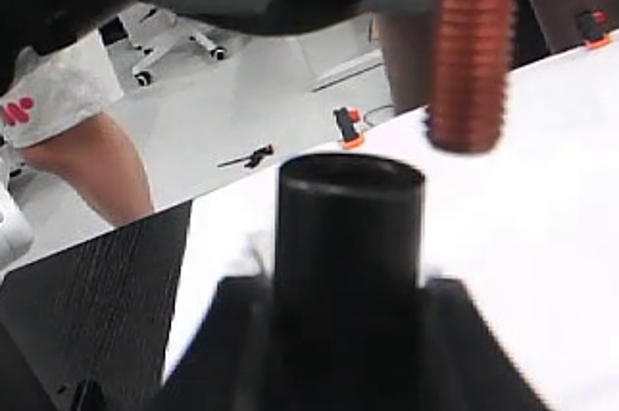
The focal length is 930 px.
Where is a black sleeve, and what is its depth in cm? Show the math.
Position in the image: (346, 254)
Endpoints: (272, 305), (419, 314)
Size in pixels = √((419 - 272)² + (314 - 305)²) = 147 px
True size ≈ 1.7 cm
Depth = focal length × true size / size in pixels = 930 × 1.7 / 147 = 10.8 cm
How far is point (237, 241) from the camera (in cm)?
63.2
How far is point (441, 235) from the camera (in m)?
0.540
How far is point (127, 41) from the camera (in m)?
4.260
